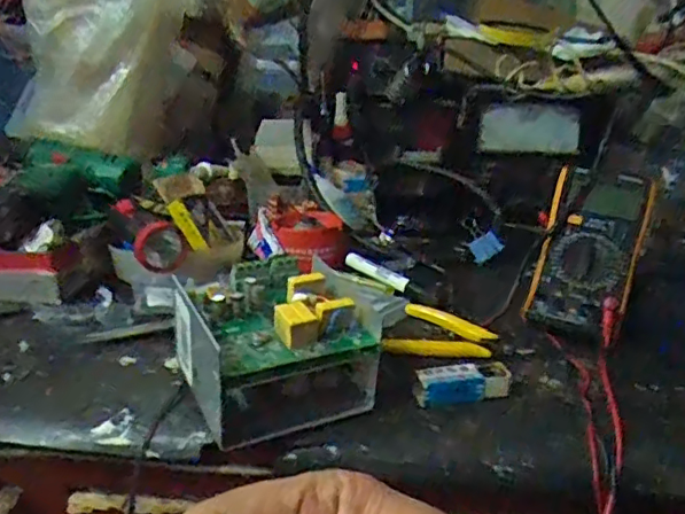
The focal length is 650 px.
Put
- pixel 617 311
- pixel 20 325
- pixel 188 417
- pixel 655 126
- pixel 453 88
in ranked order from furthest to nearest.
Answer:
pixel 453 88 > pixel 655 126 > pixel 20 325 > pixel 617 311 > pixel 188 417

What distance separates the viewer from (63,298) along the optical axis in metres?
0.608

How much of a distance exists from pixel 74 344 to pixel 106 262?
0.130 m

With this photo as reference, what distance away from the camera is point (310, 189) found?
31.94 inches

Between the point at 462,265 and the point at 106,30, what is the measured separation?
484 millimetres

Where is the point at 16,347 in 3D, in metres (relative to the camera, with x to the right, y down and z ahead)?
(-0.264, 0.073, 0.546)

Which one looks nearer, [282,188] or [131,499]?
[131,499]

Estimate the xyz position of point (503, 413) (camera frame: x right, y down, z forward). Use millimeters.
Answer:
(113, 110, 453)

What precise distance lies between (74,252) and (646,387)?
50.8 cm

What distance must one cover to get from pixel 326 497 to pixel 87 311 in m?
0.471

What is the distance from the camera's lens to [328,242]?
703 mm

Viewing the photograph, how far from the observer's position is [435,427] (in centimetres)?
43.9

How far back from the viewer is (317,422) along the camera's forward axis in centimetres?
42.9

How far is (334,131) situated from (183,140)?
21.5cm

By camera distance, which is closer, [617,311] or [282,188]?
[617,311]

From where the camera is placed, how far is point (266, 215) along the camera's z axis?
0.748 m

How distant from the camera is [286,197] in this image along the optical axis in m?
0.796

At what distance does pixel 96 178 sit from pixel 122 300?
178 millimetres

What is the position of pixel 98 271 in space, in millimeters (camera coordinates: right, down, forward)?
(-230, 14, 631)

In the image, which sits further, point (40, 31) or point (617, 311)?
point (40, 31)

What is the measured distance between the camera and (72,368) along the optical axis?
0.513 meters

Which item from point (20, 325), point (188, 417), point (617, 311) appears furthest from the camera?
point (20, 325)

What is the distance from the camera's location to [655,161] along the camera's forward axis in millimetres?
830
